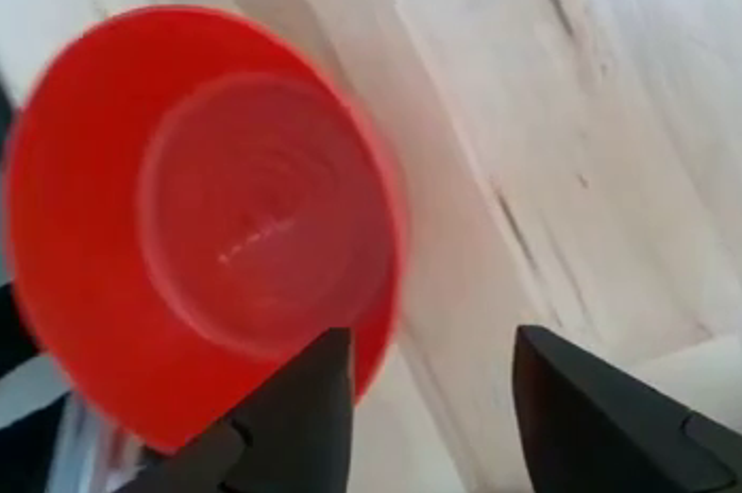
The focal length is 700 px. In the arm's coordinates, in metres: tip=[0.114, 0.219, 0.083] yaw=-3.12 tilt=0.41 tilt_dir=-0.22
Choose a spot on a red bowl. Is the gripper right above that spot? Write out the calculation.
Red bowl: at (207, 207)
Going straight down, the gripper lands at: (552, 235)
Error right in the picture ≈ -0.109 m
Error up in the picture ≈ 0.000 m
Picture right, in the arm's axes = (cos(yaw), sin(yaw)) = (cos(-3.12), sin(-3.12)) = (-1.000, -0.022)
Picture up, in the arm's axes = (-sin(yaw), cos(yaw)) = (0.022, -1.000)
Move = error right × picture right + error up × picture up = -0.109 × (-1.000, -0.022) + 0.000 × (0.022, -1.000) = (0.109, 0.002) m
New position = tip + move = (0.114, 0.219) + (0.109, 0.002) = (0.223, 0.221) m
Length of the move = √(0.109² + 0.002²) = 0.109 m
Lined up (within 0.02 m)? 0.109 ≥ 0.02, so no
